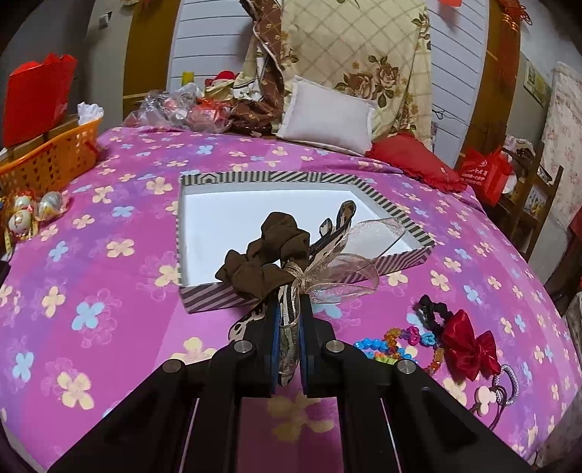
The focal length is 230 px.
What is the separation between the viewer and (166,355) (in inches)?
5.81

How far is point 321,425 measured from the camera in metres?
0.125

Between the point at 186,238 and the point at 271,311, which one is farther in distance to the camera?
the point at 186,238

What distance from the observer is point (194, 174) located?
327 mm

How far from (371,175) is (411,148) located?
36.0cm

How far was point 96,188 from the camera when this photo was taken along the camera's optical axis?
11.51 inches

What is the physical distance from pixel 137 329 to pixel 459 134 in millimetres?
1601

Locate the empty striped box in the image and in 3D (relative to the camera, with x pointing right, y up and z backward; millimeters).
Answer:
[406,262], at (153, -33, -276)

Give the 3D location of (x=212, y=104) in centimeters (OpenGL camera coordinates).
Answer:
(-33.3, 56.5, -83.2)

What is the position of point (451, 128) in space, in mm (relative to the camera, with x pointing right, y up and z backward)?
(944, 647, -1007)

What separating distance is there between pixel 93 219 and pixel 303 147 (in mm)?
573

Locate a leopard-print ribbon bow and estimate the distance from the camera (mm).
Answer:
(267, 258), 137 mm

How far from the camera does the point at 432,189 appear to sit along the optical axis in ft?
2.128

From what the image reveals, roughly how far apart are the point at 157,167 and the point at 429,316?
0.546 meters

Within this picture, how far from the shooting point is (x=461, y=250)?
1.214 ft

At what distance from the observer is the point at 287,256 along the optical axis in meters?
0.128

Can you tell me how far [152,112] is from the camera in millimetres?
657

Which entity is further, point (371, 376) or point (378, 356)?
point (378, 356)

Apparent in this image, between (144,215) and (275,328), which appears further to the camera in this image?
(144,215)
